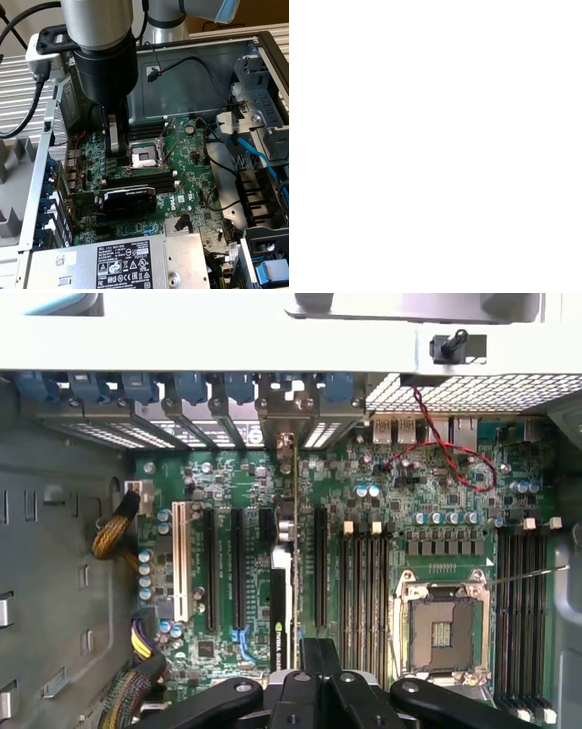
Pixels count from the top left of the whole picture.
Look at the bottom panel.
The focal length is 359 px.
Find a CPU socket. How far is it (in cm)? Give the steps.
Position in the image: (441, 629)
Opposite edges: (393, 628), (489, 628)
Size in pixels = 489 - 393 = 96 px
Physical size: about 7.8 cm
Depth = focal length * physical size / size in pixels = 359 * 7.8 / 96 = 29.2 cm
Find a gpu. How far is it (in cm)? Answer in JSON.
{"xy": [282, 602], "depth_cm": 20.1}
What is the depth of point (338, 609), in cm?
27.3
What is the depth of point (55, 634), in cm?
17.9
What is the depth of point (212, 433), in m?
0.207
